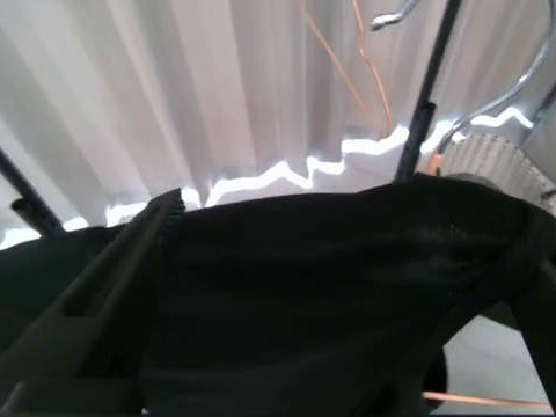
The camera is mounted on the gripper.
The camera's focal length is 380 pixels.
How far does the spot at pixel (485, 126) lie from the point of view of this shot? 171.0 cm.
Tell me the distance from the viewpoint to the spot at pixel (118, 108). 121.8 cm.
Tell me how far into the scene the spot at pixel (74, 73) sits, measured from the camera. 109.4 cm.
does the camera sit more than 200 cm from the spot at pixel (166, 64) No.
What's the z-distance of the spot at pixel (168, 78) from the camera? 116.4 cm.
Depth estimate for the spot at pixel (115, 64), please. 110.6 cm.
